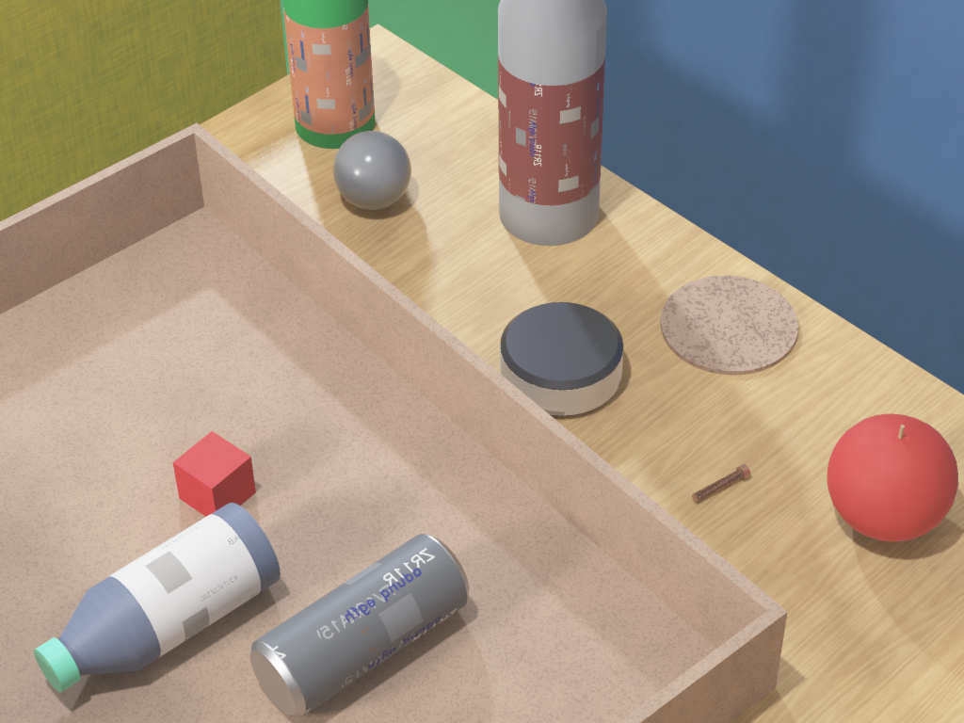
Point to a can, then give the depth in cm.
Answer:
(563, 357), 138.7 cm

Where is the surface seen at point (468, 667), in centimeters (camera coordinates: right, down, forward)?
(-0.8, 18.8, 124.6)

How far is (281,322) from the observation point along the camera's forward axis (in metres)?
1.460

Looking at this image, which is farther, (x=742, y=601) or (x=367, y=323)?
(x=367, y=323)

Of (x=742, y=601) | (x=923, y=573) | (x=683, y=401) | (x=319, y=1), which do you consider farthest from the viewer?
(x=319, y=1)

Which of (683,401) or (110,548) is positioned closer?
(110,548)

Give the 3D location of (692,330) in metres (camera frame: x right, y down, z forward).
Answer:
(0.150, -0.022, 1.448)

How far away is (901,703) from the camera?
1.227m

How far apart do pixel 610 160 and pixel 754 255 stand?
185mm

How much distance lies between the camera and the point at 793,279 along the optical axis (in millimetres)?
1870

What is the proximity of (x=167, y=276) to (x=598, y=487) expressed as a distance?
40.3 cm

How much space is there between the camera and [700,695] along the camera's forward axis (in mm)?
1166

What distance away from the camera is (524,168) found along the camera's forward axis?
147.1 centimetres

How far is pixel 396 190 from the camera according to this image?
1.521 metres

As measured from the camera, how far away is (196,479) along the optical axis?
1.310 m

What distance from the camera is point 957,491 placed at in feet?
4.412

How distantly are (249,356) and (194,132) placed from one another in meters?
0.183

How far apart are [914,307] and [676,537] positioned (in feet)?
2.026
